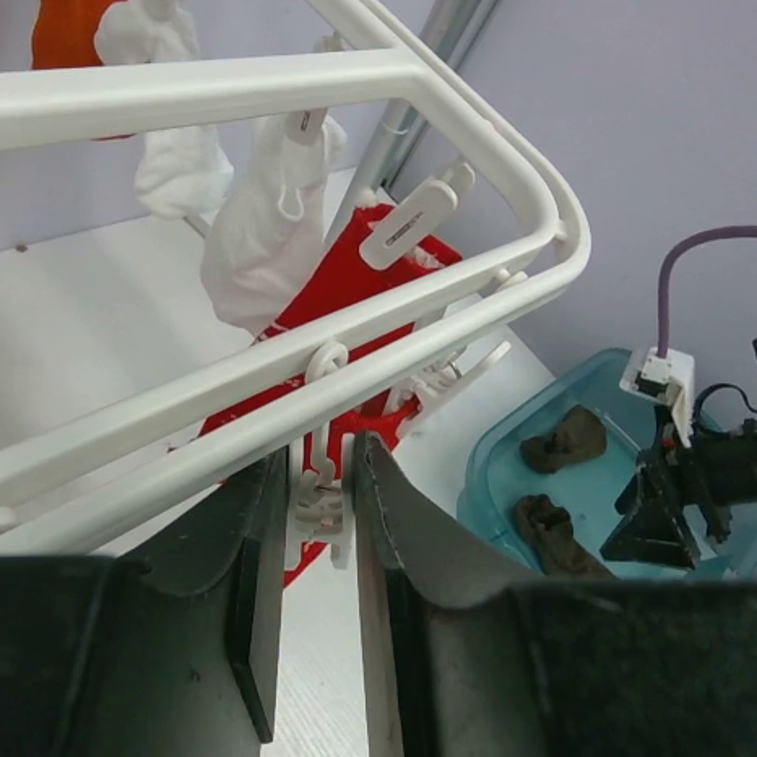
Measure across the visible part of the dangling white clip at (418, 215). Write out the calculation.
True span: about 1.4 cm
Edges: (405, 199), (431, 230)
Apparent span = sqrt((431 - 405)^2 + (230 - 199)^2) = 40 px
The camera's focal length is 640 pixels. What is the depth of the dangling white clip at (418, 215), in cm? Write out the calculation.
Depth = focal length * true span / apparent span = 640 * 1.4 / 40 = 22.4 cm
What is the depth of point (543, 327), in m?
0.84
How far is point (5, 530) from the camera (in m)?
0.10
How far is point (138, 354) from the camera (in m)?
0.59
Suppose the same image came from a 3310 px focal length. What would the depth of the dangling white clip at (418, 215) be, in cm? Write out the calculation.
Depth = focal length * true span / apparent span = 3310 * 1.4 / 40 = 115.8 cm
